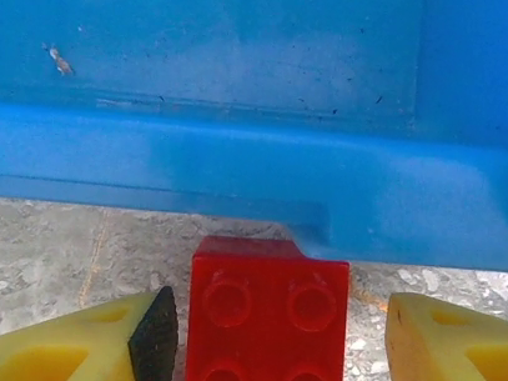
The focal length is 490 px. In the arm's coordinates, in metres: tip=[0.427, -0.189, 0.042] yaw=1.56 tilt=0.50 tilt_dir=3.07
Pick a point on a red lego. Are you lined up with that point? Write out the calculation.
Red lego: at (267, 335)
Spot straight below the gripper: (276, 313)
Offset right in the image ≈ -0.002 m
Offset up in the image ≈ -0.004 m
Image right, in the arm's axes = (cos(yaw), sin(yaw)) = (cos(1.56), sin(1.56)) = (0.011, 1.000)
Image up, in the arm's axes = (-sin(yaw), cos(yaw)) = (-1.000, 0.011)
Move = offset right · image right + offset up · image up = -0.002 · (0.011, 1.000) + (-0.004) · (-1.000, 0.011) = (0.004, -0.002) m
New position = tip + move = (0.427, -0.189) + (0.004, -0.002) = (0.431, -0.191) m
Distance to move = √(0.004² + (-0.002)²) = 0.004 m
Lined up (within 0.02 m)? 0.004 < 0.02, so yes
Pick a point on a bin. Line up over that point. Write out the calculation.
Bin: at (177, 166)
Spot straight below the gripper: (276, 313)
Offset right in the image ≈ -0.013 m
Offset up in the image ≈ 0.030 m
Image right, in the arm's axes = (cos(yaw), sin(yaw)) = (cos(1.56), sin(1.56)) = (0.011, 1.000)
Image up, in the arm's axes = (-sin(yaw), cos(yaw)) = (-1.000, 0.011)
Move = offset right · image right + offset up · image up = -0.013 · (0.011, 1.000) + 0.030 · (-1.000, 0.011) = (-0.030, -0.013) m
New position = tip + move = (0.427, -0.189) + (-0.030, -0.013) = (0.397, -0.202) m
Distance to move = √((-0.030)² + (-0.013)²) = 0.033 m
Lined up before moving (within 0.02 m)? 0.033 ≥ 0.02, so no
